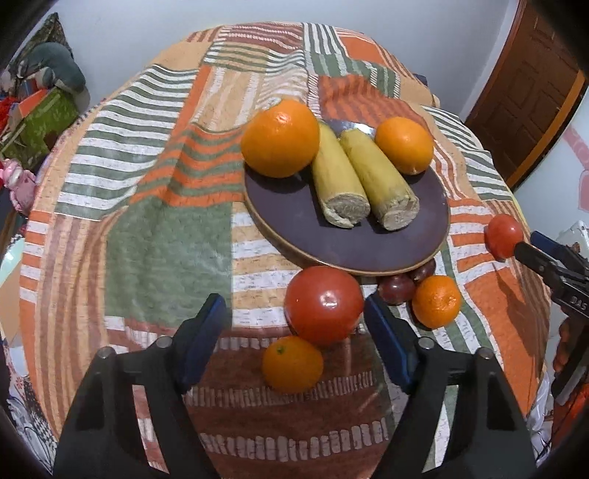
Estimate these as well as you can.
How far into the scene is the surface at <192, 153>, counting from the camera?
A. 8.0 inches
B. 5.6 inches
A

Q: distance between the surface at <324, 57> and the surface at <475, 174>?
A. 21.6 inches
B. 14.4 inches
B

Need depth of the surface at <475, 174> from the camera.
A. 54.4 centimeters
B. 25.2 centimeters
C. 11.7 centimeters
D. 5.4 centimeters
B

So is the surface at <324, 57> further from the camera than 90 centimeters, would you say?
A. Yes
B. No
B

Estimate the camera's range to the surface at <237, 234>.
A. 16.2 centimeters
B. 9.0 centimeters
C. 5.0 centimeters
A

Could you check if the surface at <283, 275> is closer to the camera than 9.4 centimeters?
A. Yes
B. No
B

